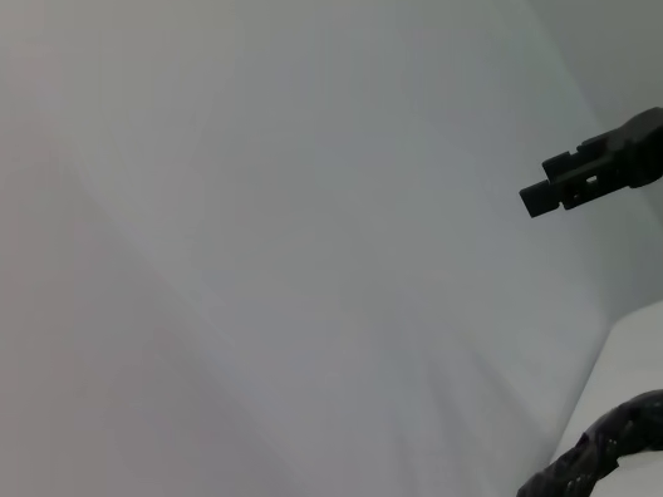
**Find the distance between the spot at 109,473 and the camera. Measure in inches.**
14.1in

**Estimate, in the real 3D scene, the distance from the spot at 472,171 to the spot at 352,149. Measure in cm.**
16.4cm

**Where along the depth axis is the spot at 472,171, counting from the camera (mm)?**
706mm

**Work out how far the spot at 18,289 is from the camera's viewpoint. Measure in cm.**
35.7cm

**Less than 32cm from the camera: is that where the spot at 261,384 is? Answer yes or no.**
no

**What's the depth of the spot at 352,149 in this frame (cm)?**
58.7cm

